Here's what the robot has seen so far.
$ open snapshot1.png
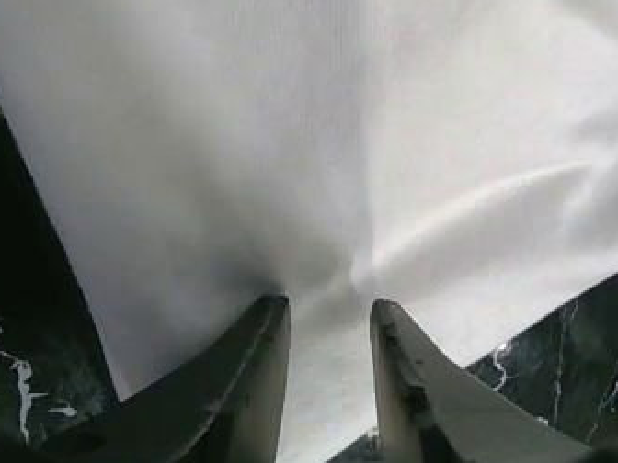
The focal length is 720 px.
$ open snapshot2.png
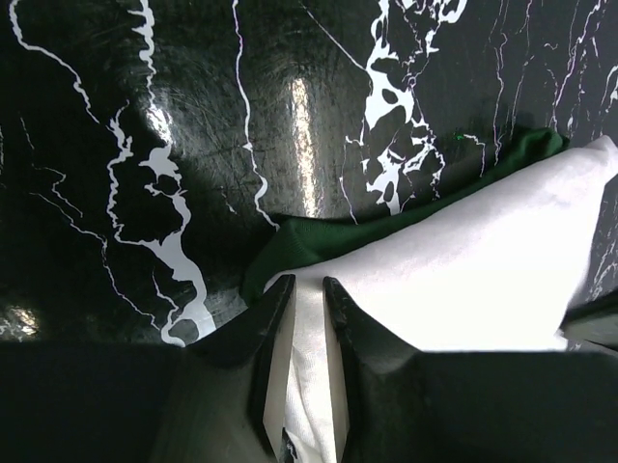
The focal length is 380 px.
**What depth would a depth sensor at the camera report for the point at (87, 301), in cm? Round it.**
12 centimetres

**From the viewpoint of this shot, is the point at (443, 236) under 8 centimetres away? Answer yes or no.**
no

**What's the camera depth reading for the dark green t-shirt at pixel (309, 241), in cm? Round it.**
15 centimetres

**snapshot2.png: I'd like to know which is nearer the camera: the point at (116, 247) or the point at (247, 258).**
the point at (116, 247)

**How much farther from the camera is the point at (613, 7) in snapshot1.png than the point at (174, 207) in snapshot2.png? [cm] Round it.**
4 centimetres

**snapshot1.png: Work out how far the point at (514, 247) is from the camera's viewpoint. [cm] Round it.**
18 centimetres

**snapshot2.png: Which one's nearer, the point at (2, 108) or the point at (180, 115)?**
the point at (2, 108)

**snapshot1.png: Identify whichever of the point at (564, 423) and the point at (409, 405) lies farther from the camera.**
the point at (564, 423)

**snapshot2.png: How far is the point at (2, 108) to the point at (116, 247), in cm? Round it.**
5 centimetres

